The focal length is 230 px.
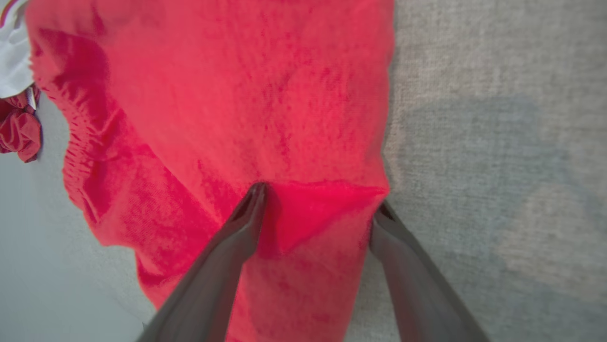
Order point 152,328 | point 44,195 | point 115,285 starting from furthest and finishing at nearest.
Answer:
1. point 44,195
2. point 115,285
3. point 152,328

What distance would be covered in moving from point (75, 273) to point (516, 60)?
0.478 metres

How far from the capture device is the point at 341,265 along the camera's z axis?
101 mm

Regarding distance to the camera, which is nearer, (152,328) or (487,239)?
(152,328)

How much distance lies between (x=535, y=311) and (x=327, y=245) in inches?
3.03

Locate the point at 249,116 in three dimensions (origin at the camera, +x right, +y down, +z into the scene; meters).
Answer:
(-0.025, -0.025, 0.108)

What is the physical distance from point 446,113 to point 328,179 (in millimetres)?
50

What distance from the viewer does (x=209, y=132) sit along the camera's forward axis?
0.376ft

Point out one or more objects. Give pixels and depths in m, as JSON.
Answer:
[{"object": "red shorts", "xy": [237, 95], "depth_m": 0.108}]

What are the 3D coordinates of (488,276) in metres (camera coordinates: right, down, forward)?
(0.067, 0.038, 0.082)

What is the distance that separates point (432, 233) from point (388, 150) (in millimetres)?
36

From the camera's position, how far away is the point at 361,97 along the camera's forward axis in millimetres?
88

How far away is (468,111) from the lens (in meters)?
0.078

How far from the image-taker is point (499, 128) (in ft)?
0.244

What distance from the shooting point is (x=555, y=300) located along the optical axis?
0.242 feet

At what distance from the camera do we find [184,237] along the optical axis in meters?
0.133

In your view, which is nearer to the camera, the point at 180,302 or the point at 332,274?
the point at 180,302

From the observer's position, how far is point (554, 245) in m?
0.072
